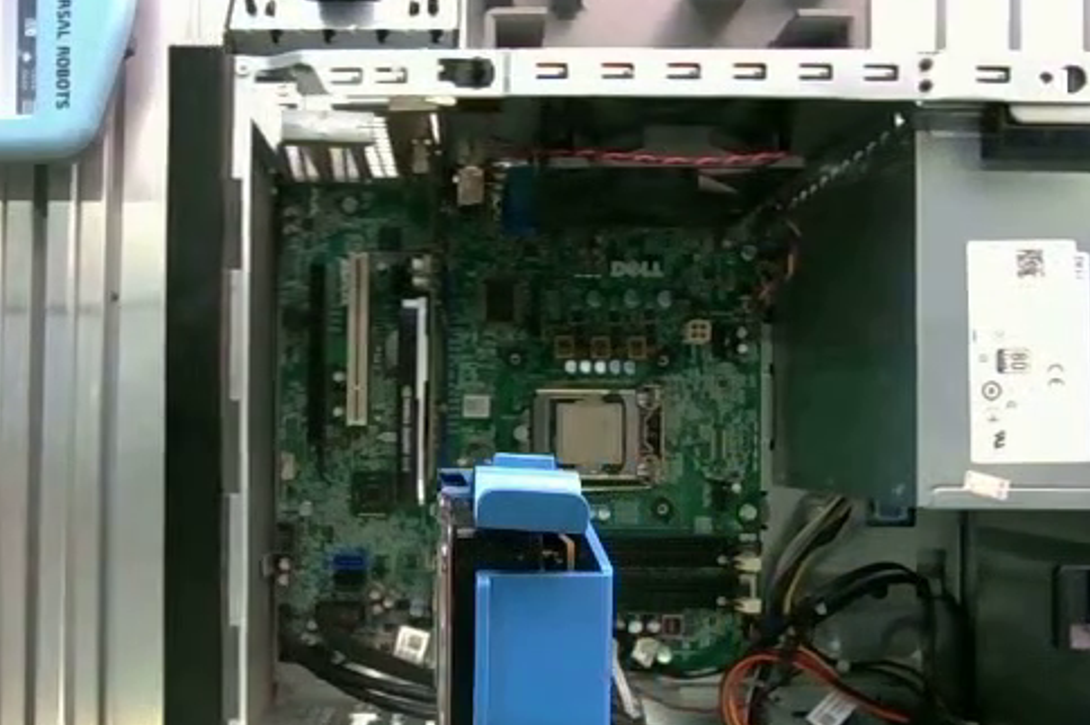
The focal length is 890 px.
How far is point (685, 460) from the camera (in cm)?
44.8
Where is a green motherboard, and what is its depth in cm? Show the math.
Location: (548, 316)
Edges: (280, 418), (760, 418)
Span in the image = 760 - 280 = 480 px
Actual span ≈ 24.1 cm
Distance from the camera = focal length × actual span / span in the image = 890 × 24.1 / 480 = 44.7 cm
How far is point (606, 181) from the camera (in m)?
0.330
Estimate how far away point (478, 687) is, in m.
0.127
